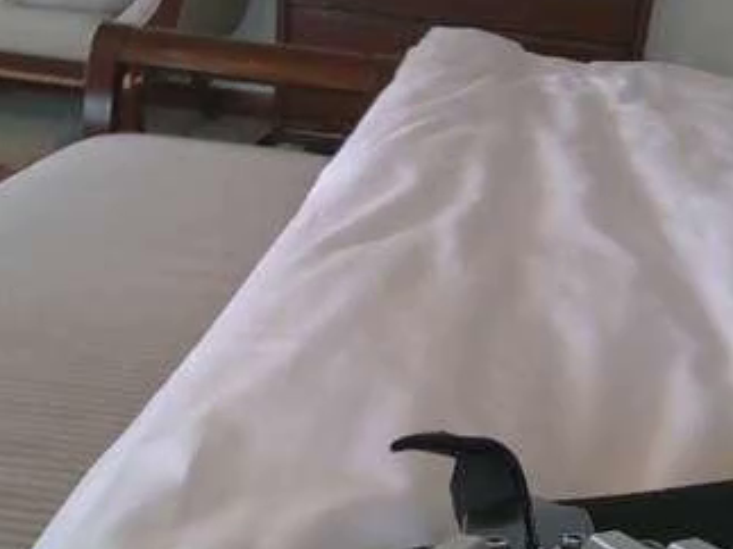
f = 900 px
The estimated depth of point (100, 445) from the camera is 64.2 cm.
Point (28, 191) sits deeper in the scene than point (545, 307), by 66.4 cm.
Between point (593, 203) and point (73, 216), the one that comes first in depth is point (593, 203).
The camera is separated from point (100, 416) by 67.9 cm.
The depth at point (255, 112) is 334.7 cm.
